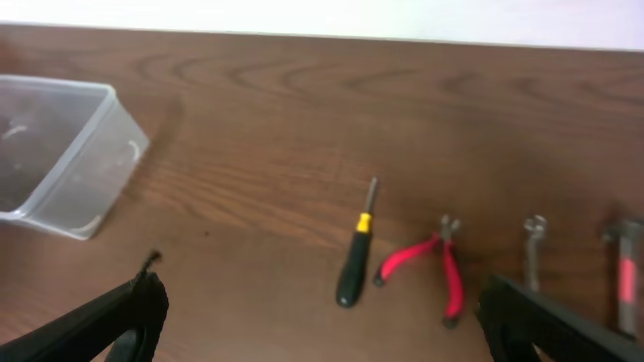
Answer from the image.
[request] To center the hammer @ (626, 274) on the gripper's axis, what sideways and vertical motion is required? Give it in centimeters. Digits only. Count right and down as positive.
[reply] (27.4, 12.6)
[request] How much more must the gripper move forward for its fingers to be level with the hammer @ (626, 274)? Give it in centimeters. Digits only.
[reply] 15.9
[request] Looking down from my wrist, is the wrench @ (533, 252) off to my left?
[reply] No
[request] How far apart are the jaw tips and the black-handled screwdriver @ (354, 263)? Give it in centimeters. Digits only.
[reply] 23.5
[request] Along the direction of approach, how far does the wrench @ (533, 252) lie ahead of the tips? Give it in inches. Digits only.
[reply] 7.4
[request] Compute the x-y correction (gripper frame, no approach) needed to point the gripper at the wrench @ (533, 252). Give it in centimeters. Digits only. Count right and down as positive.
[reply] (20.8, 12.5)
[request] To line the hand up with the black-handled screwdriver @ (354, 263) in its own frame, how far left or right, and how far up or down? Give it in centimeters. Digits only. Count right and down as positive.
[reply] (3.4, 13.8)
